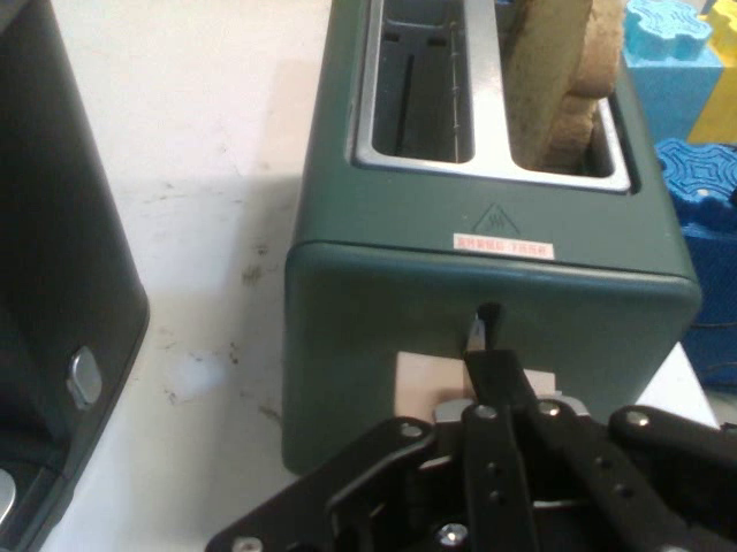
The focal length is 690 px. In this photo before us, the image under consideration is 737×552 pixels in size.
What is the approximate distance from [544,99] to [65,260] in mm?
196

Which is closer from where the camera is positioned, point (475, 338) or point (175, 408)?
point (475, 338)

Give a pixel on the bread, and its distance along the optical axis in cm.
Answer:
(564,69), 26.0 cm

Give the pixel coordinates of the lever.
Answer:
(425, 383)

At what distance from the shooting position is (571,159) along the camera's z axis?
0.869ft

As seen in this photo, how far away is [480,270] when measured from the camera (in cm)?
20.8

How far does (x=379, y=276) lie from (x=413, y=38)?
183mm

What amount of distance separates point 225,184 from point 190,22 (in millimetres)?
200

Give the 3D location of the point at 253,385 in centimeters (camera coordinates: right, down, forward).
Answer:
(-5.8, 5.5, 34.8)

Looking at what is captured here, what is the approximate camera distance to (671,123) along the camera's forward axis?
3.923 ft

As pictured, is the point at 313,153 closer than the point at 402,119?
Yes

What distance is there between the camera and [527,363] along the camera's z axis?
236 mm

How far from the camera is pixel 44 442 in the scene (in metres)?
0.290

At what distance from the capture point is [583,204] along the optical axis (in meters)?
0.228

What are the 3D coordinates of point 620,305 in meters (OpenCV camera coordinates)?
(0.076, 0.009, 0.214)

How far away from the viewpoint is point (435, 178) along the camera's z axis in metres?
0.229

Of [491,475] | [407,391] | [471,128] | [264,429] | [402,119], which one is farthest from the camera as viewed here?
[402,119]

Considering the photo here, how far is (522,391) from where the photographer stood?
0.153 m

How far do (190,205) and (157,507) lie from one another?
0.193m
